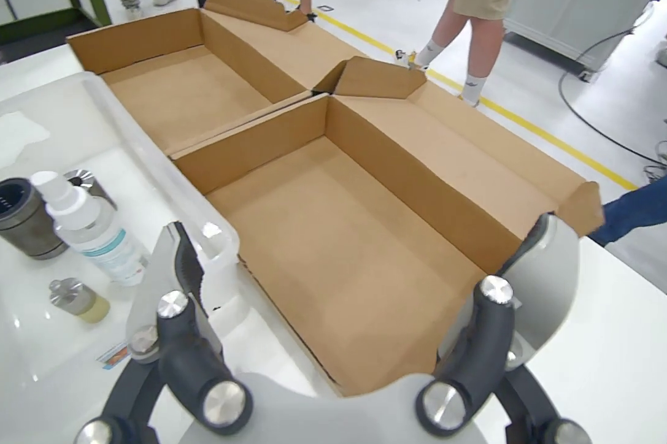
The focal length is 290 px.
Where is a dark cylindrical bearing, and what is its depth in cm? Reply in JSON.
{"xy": [18, 221], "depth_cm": 24.3}
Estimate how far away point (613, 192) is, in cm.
141.6
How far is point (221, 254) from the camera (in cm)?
21.0
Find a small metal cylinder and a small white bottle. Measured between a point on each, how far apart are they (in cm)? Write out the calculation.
Small metal cylinder: at (78, 300), depth ≈ 23.4 cm
Small white bottle: at (98, 235), depth ≈ 21.9 cm
Difference across the image ≈ 6.4 cm
Depth difference = 23.4 - 21.9 = 1.5 cm
Distance = sqrt(difference across the image^2 + depth difference^2) = sqrt(6.4^2 + 1.5^2) = 6.6 cm
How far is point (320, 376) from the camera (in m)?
0.26
